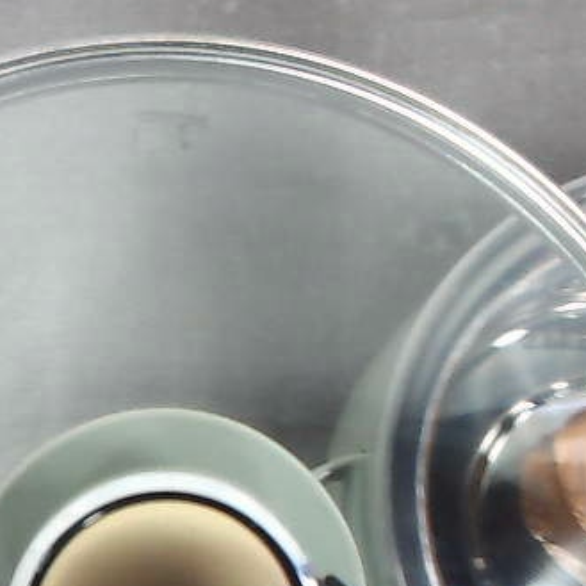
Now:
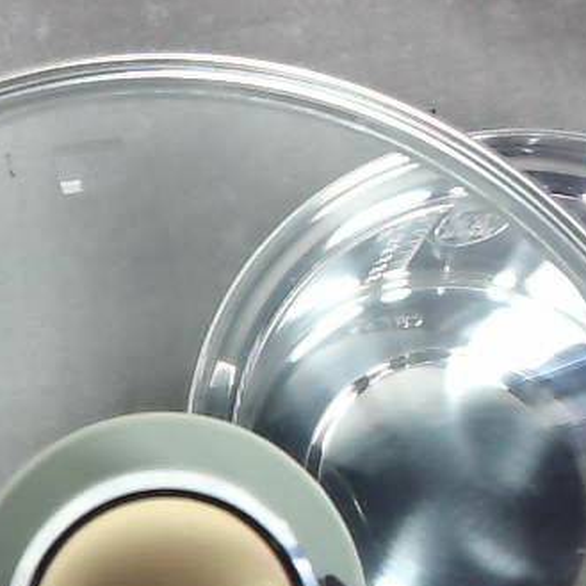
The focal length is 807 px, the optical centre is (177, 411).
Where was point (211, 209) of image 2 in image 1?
[382, 202]
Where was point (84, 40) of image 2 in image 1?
[271, 18]
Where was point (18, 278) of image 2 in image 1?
[180, 252]
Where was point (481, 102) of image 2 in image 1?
out of view
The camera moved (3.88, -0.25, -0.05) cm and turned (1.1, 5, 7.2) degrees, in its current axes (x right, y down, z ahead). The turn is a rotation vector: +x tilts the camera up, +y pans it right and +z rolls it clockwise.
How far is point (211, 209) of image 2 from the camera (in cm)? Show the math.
Same point in image 1: (382, 202)
Lens distortion: small
Corrected for the turn = (382, 202) rotated by (-1.1, -5, -7.2) degrees = (282, 203)
Disparity in x = 282 - 211 = 71 px
Pixels from centre = 282 - 177 = 105 px
Depth = (focal length * move right - pixels from centre * move ahead) / disparity = (807 * 3.88 - 105 * (-0.05)) / 71 = (3131.16 - (-5.25)) / 71 = 3136.41 / 71 = 44.2 cm
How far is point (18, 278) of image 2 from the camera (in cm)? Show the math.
Same point in image 1: (180, 252)
Lens distortion: small
Corrected for the turn = (180, 252) rotated by (-1.1, -5, -7.2) degrees = (91, 273)
Disparity in x = 91 - 18 = 73 px
Pixels from centre = 91 - 177 = -86 px
Depth = (focal length * move right - pixels from centre * move ahead) / disparity = (807 * 3.88 - (-86) * (-0.05)) / 73 = (3131.16 - 4.3) / 73 = 3126.86 / 73 = 42.8 cm
